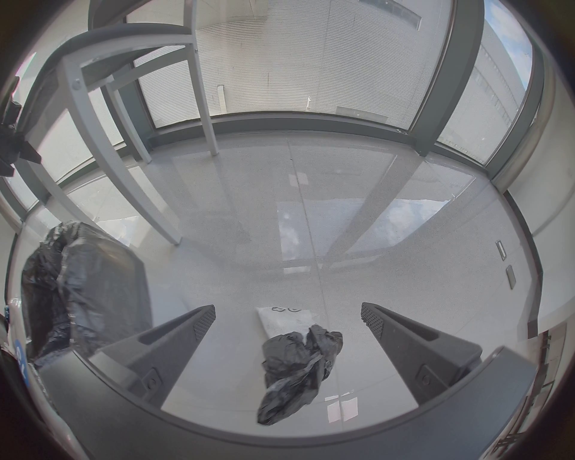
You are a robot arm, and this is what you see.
What's the depth of point [255, 175] in this frame, in m?
0.413 meters
What is the Euclidean distance between point [255, 175] and point [251, 166], in m?
0.046 meters
Which is the far one, point [154, 262] or point [251, 166]?
Point [251, 166]
Is point [220, 186] more distant from the camera than 0.2 meters?
Yep
Going by depth from the camera, is point [210, 365] the nearer one relative to point [212, 221]?
Yep
Compute the depth of point [296, 214] in camera coordinates. (in m)
0.348 meters
